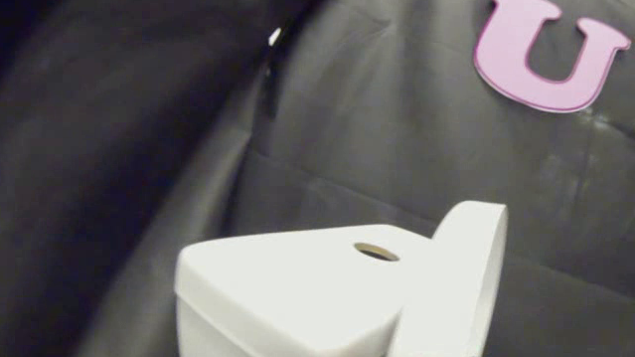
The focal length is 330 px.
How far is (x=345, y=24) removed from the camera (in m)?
0.619

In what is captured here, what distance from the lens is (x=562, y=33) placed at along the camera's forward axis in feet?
1.606

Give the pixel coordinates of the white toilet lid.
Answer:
(454,286)

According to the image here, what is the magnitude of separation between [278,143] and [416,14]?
1.346ft

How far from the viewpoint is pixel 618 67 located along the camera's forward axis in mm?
433

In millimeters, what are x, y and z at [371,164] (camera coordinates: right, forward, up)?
(97, 597, 29)

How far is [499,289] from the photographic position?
1.716 feet

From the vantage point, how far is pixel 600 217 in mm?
465

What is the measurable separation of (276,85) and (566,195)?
2.066 feet

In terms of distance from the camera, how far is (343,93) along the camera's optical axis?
0.615 metres

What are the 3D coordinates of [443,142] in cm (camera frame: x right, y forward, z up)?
(22.6, 56.7, 8.1)

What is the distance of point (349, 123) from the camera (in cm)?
60.9

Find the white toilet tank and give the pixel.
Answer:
(275, 315)

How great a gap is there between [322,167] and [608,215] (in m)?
0.593

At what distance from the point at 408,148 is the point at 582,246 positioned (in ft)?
1.399

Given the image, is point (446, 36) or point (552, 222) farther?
point (446, 36)

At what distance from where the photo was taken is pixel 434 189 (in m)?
0.568
